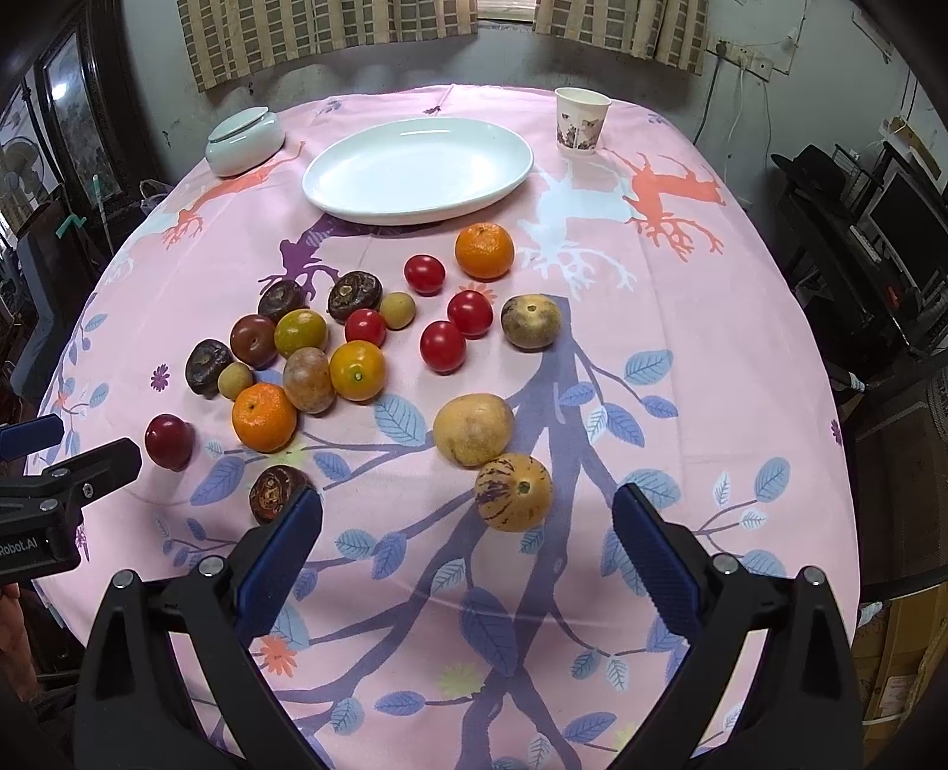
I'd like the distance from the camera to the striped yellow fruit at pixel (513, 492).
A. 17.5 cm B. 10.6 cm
A
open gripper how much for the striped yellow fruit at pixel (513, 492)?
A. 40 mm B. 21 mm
A
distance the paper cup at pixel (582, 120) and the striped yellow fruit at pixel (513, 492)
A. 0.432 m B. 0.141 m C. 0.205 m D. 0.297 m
A
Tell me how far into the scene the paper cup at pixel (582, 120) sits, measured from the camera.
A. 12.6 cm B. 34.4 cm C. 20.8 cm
B
